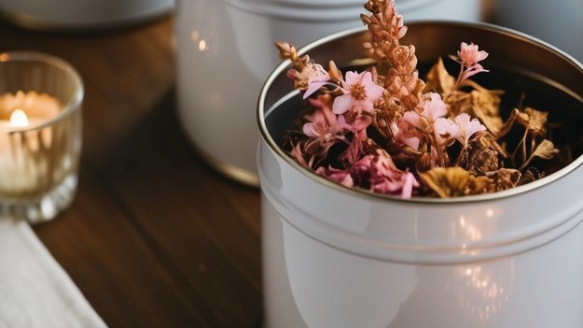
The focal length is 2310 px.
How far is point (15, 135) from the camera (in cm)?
86.6
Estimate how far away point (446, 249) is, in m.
0.73
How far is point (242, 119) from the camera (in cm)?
90.1
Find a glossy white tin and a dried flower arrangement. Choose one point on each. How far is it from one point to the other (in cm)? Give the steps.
Glossy white tin: pixel (435, 272), depth ≈ 73.8 cm
Dried flower arrangement: pixel (417, 118), depth ≈ 74.9 cm
Gap across the image ≈ 4.8 cm
Depth gap = 74.9 - 73.8 = 1.1 cm
Total distance = √(gap across the image² + depth gap²) = √(4.8² + 1.1²) = 4.9 cm
